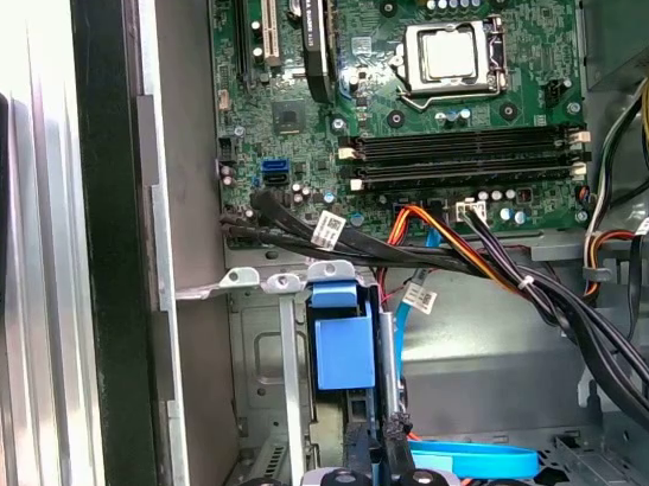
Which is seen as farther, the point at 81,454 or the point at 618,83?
the point at 81,454

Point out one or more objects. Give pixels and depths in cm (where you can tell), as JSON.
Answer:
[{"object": "light-blue flat cable", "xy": [466, 458]}, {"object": "motherboard", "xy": [418, 78], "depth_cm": 31.4}]

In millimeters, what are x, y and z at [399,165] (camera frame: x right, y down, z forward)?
(50, -52, 315)

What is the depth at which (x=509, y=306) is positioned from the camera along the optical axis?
0.328 meters

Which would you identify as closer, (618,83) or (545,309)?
(545,309)

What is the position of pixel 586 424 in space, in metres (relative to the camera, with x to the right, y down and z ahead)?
(0.187, 0.130, 0.319)

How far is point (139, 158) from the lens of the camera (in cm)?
16.8

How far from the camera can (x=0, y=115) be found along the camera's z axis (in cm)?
34.4

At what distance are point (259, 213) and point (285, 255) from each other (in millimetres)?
36

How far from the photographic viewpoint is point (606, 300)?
0.936ft

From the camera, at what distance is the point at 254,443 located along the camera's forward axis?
327mm

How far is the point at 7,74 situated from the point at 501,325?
400 mm

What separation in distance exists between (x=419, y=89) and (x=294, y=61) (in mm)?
86

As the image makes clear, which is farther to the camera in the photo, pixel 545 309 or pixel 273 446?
pixel 273 446

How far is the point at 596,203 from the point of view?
11.92 inches

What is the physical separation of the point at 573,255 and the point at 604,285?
29 mm

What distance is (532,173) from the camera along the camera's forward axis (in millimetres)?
294

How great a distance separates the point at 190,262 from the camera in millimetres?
251
